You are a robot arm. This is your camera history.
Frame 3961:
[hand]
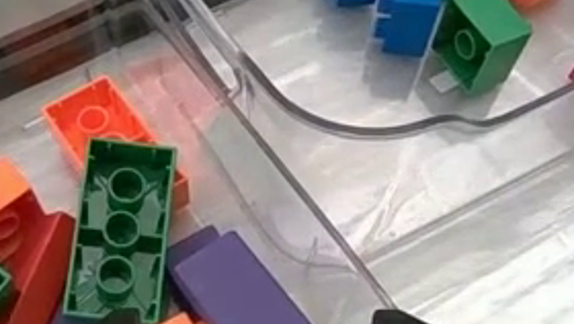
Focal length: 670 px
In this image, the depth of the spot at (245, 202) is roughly twenty-eight centimetres.
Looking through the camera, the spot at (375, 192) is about twenty-nine centimetres away.
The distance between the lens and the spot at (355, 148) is thirty centimetres.
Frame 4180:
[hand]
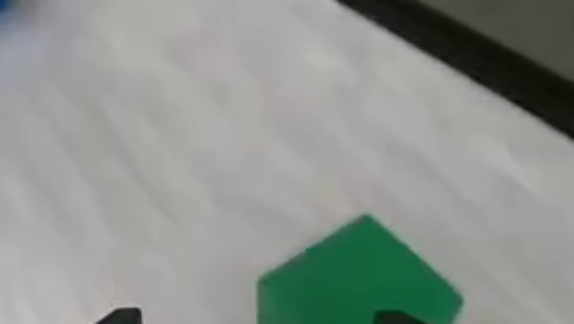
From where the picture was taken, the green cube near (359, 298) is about fourteen centimetres away.
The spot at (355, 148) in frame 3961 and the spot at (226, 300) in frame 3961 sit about eleven centimetres from each other.
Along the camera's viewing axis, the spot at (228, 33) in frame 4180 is twenty-six centimetres out.
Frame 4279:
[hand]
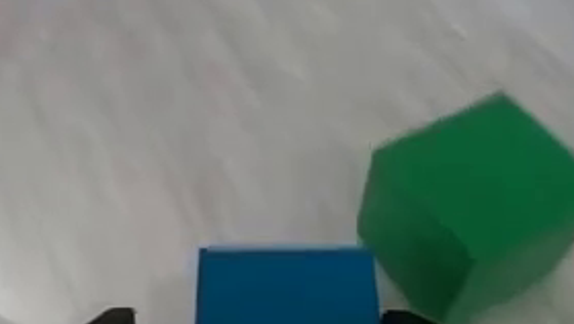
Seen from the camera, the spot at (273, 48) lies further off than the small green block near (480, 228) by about seven centimetres.
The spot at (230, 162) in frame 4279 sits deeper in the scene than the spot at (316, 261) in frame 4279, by six centimetres.
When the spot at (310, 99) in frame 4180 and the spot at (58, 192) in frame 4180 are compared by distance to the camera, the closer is the spot at (58, 192) in frame 4180.
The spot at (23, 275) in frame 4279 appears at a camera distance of fourteen centimetres.
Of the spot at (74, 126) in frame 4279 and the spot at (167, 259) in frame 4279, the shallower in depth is the spot at (167, 259) in frame 4279.
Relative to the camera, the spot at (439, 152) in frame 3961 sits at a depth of thirty centimetres.
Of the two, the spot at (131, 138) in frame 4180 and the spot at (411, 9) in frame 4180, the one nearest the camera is the spot at (131, 138) in frame 4180.
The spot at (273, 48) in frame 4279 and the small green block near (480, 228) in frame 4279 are nine centimetres apart.
